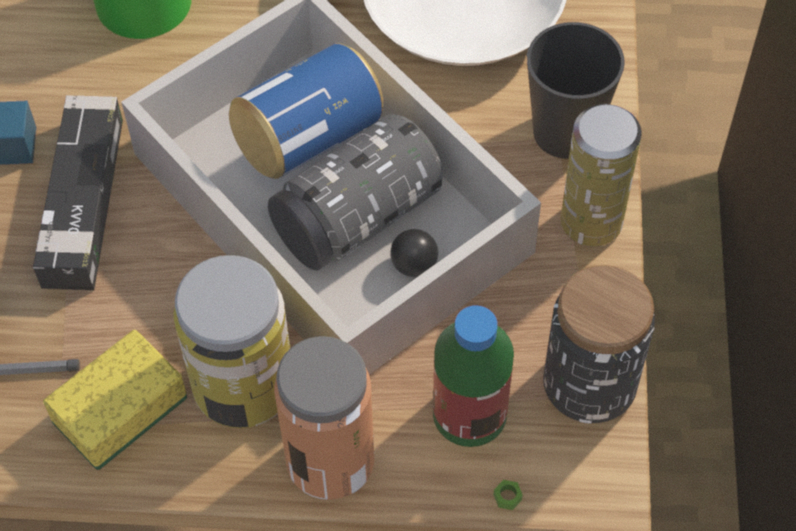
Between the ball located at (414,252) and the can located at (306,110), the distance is 0.14 m.
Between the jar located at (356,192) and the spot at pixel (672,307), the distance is 1.11 m.
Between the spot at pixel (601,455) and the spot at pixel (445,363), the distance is 0.16 m.
